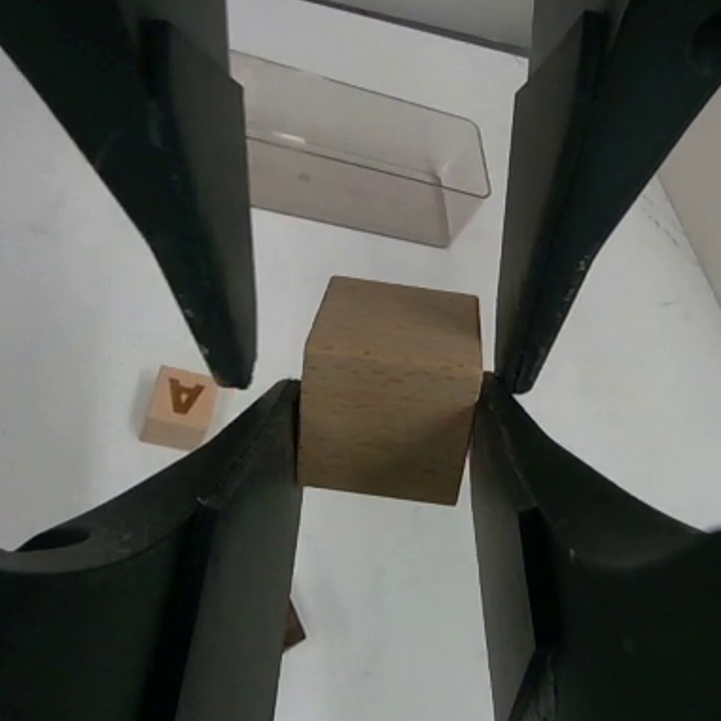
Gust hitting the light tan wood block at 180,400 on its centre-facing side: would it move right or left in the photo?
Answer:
Left.
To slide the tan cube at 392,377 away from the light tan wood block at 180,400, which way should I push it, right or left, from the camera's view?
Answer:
Right.
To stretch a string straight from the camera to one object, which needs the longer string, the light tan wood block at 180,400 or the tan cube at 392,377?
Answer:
The light tan wood block.
